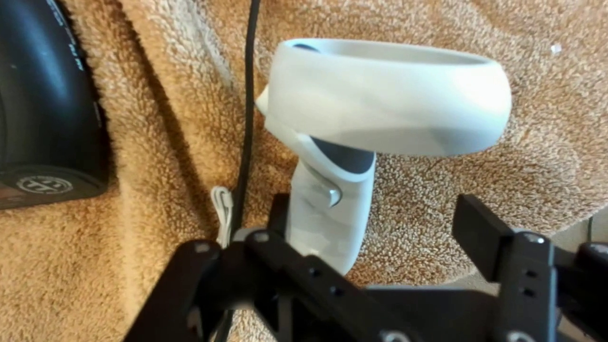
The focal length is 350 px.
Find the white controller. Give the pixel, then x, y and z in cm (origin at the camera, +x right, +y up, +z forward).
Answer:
(327,204), at (1.0, -1.5, 15.6)

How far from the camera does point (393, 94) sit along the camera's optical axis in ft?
0.367

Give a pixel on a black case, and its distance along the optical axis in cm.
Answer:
(42, 105), 13.0 cm

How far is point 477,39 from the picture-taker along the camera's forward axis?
0.191 meters

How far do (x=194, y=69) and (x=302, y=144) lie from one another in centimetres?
6.3

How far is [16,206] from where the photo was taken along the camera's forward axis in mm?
163

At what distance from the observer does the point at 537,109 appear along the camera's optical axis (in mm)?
208

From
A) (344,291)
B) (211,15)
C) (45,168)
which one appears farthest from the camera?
(211,15)

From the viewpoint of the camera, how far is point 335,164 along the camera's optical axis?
0.138 metres

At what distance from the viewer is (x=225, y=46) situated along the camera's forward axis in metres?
0.172

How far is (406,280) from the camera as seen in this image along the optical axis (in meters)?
0.219

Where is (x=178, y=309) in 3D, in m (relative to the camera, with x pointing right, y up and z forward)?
(-0.031, -0.034, 0.085)

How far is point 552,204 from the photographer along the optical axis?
0.226 m

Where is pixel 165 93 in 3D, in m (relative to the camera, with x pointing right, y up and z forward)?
(-0.065, 0.036, 0.161)

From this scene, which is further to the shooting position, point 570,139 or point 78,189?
point 570,139

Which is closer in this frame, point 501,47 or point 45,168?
point 45,168

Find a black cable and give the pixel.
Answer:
(248, 119)

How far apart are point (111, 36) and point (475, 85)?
0.466 feet

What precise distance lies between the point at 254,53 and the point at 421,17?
0.090 m

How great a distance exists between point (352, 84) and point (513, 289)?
7.4cm
